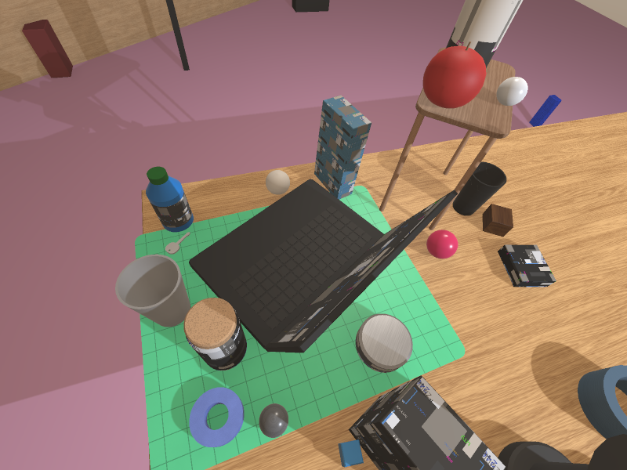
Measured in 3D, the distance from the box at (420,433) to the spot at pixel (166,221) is 50.8 centimeters.
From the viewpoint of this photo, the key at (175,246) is 57.0 centimeters away.
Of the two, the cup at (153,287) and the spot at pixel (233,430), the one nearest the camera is the spot at pixel (233,430).
